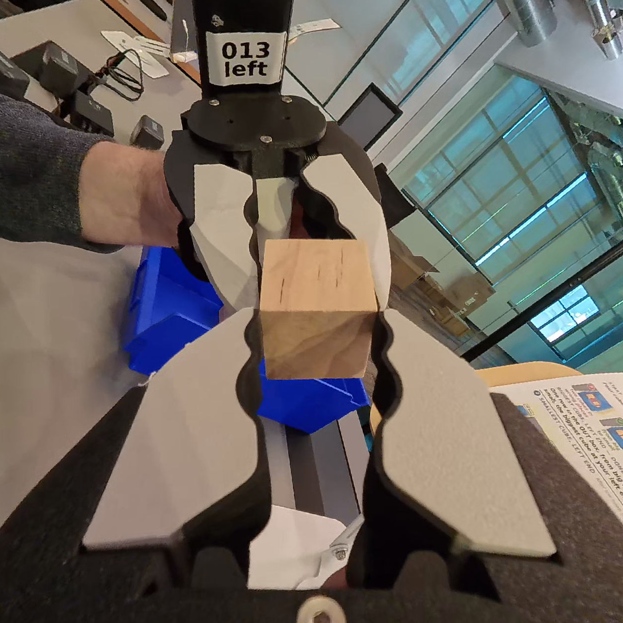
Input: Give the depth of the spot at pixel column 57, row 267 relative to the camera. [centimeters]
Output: 44.8 centimeters.
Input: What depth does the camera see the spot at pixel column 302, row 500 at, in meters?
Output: 0.462 meters.
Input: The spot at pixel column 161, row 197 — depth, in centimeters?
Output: 29.4 centimeters.
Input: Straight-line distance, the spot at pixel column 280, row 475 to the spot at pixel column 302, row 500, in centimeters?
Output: 4.0 centimeters.
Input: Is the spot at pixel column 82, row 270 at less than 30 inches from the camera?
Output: Yep.
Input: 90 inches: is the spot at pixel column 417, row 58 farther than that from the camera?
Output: Yep.
